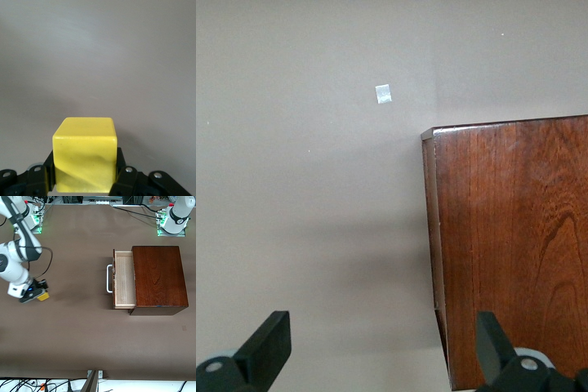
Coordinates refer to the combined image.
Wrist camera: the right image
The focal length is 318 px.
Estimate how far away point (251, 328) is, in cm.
62.1
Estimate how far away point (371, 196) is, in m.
0.582
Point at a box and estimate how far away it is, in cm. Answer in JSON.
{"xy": [540, 246], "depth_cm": 38.5}
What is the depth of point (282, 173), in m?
0.573
